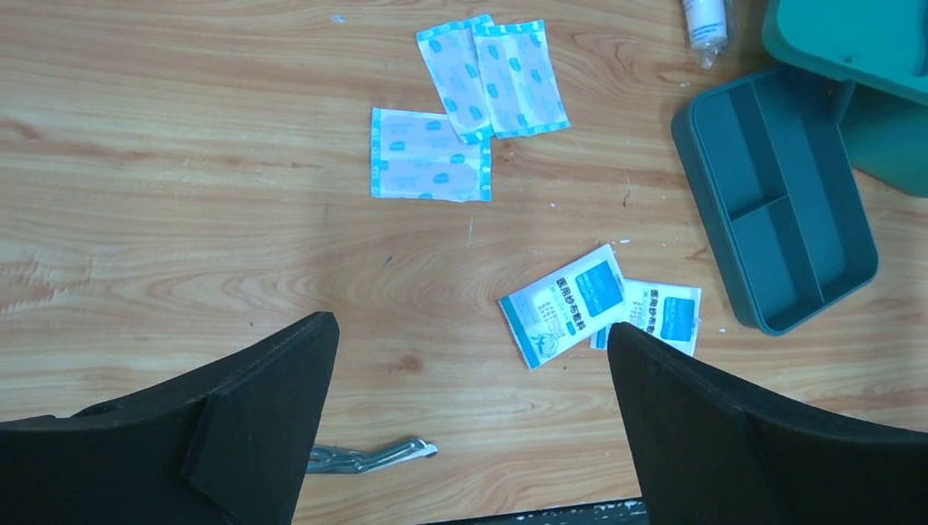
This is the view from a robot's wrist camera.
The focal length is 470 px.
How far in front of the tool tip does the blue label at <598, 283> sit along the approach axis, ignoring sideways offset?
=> about 15.0 centimeters
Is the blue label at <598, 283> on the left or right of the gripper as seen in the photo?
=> right
